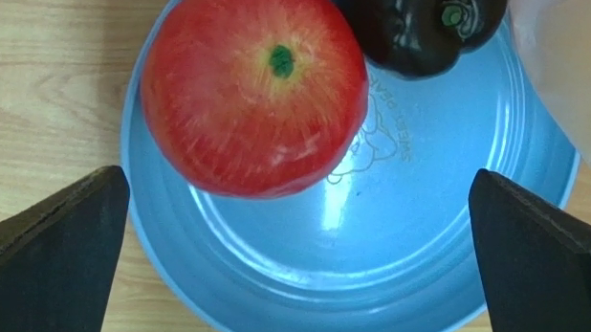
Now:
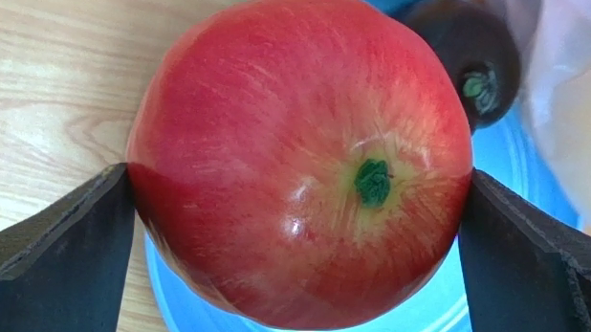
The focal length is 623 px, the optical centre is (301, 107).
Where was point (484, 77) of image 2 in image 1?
[463, 3]
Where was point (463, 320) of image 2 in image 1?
[461, 236]
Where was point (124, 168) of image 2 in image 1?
on the gripper
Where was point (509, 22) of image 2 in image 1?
out of view
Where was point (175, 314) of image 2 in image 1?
[165, 262]
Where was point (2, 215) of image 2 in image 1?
out of view
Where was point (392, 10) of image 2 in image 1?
out of view
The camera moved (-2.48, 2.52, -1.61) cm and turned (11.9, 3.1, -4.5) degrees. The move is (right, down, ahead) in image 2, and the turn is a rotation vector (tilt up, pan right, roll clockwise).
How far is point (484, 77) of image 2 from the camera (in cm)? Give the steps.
In image 1: (463, 3)
Lens distortion: small
With the camera's turn undone = (463, 3) rotated by (-11.9, -3.1, 4.5) degrees = (428, 145)
Disparity in y = 145 - 77 = 68 px
Pixels from centre = 145 - 107 = 38 px
Depth = (focal length * move down - pixels from centre * move ahead) / disparity = (623 * 2.52 - 38 * (-1.61)) / 68 = (1569.96 - (-61.18)) / 68 = 1631.14 / 68 = 24.0 cm
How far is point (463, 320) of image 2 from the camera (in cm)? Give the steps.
In image 1: (461, 236)
Lens distortion: small
With the camera's turn undone = (461, 236) rotated by (-11.9, -3.1, 4.5) degrees = (419, 388)
Disparity in y = 388 - 320 = 68 px
Pixels from centre = 388 - 107 = 281 px
Depth = (focal length * move down - pixels from centre * move ahead) / disparity = (623 * 2.52 - 281 * (-1.61)) / 68 = (1569.96 - (-452.41)) / 68 = 2022.37 / 68 = 29.7 cm
